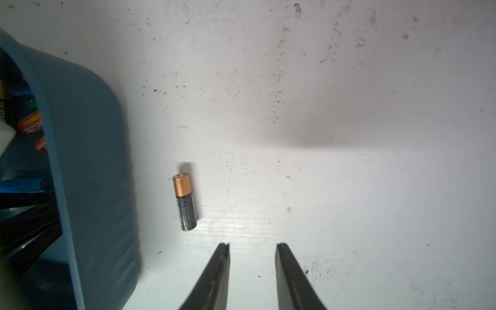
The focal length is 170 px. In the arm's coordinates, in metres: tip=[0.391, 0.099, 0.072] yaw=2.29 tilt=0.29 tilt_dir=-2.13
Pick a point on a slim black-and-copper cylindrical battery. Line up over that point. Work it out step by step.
Slim black-and-copper cylindrical battery: at (181, 180)
Spot straight below the gripper: (255, 201)
Error right in the image ≈ -0.062 m
Error up in the image ≈ 0.020 m
Image right, in the arm's axes = (cos(yaw), sin(yaw)) = (cos(2.29), sin(2.29)) = (-0.659, 0.752)
Image up, in the arm's axes = (-sin(yaw), cos(yaw)) = (-0.752, -0.659)
Move = error right × image right + error up × image up = -0.062 × (-0.659, 0.752) + 0.020 × (-0.752, -0.659) = (0.026, -0.060) m
Goal = tip + move = (0.391, 0.099) + (0.026, -0.060) = (0.417, 0.039) m
Length of the move = √(0.026² + (-0.060)²) = 0.065 m
Lined up before the move (within 0.02 m)? 0.065 ≥ 0.02, so no
